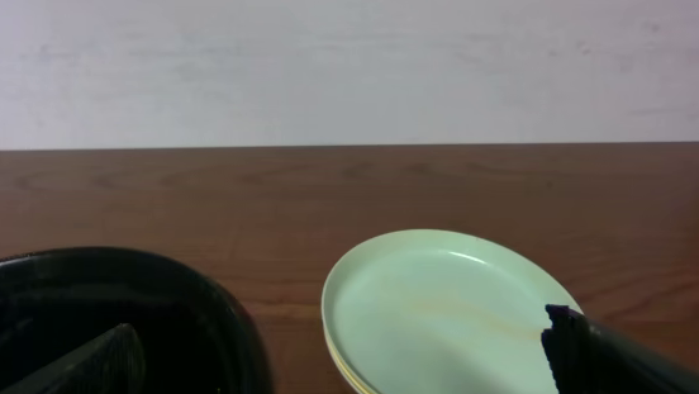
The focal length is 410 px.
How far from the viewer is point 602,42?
22.04 inches

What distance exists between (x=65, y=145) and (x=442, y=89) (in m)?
0.565

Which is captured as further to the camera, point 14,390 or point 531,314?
point 531,314

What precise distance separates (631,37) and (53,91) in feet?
2.605

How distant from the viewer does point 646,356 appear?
0.071 m

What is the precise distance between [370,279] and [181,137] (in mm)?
400

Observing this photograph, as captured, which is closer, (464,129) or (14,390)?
(14,390)

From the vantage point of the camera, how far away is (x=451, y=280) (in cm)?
35.0

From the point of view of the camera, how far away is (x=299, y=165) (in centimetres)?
56.2

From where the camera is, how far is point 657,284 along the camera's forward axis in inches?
14.15

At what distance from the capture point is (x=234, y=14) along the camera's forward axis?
518 millimetres

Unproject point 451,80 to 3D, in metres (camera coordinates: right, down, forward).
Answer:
(0.140, -0.161, 0.576)

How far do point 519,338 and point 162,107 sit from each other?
0.529 m

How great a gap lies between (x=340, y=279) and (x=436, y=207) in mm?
183

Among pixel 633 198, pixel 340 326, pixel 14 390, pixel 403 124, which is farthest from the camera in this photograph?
pixel 403 124

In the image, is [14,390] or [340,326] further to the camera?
[340,326]

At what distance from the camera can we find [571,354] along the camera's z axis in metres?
0.087

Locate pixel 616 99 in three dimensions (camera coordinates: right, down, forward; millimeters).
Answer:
(381, -139, 600)

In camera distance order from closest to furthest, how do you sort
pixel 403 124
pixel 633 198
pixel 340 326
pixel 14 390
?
pixel 14 390 < pixel 340 326 < pixel 633 198 < pixel 403 124

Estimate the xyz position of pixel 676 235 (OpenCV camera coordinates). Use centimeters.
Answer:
(33.0, 3.8, 42.4)

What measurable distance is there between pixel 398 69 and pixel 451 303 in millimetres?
349

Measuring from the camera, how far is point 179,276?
0.342 meters

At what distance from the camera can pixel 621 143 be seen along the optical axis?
63.0cm
